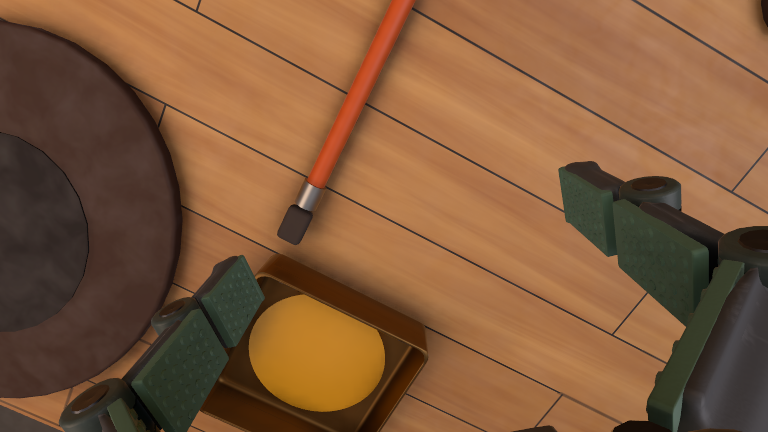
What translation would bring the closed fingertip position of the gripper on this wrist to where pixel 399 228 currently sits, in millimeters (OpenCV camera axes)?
(13, 6, 316)

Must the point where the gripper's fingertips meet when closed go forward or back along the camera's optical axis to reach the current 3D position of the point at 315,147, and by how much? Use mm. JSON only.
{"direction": "forward", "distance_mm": 292}

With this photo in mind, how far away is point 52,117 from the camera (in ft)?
1.467

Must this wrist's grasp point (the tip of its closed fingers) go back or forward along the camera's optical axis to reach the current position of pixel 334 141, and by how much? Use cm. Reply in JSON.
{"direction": "forward", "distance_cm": 26.5}

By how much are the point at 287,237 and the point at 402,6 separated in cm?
28.1

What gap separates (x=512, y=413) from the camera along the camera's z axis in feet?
1.832

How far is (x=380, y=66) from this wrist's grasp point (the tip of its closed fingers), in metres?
0.298

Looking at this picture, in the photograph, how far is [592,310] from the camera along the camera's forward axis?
50.4cm

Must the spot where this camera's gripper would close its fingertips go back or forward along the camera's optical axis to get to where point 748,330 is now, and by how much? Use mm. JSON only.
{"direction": "back", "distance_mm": 99}

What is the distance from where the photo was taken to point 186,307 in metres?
0.140

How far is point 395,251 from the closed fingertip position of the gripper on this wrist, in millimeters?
328

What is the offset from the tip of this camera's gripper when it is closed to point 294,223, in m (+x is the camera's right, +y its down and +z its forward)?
(-0.112, -0.001, 0.288)

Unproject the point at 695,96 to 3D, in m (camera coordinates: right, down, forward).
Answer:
(0.339, -0.130, 0.423)

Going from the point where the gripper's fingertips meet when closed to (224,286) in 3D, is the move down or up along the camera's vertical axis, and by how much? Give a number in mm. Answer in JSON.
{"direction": "down", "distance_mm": 19}

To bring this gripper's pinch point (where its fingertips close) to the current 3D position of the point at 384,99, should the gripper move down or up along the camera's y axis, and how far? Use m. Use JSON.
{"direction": "up", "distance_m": 0.142}

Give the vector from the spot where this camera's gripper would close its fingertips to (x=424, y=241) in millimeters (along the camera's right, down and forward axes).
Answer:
(44, 23, 319)

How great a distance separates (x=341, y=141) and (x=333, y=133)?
12mm

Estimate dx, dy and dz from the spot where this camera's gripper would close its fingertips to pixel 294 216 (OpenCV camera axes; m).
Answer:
(-0.112, -0.009, 0.285)

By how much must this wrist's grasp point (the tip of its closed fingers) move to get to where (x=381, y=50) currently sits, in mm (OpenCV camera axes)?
(-9, -182, 237)
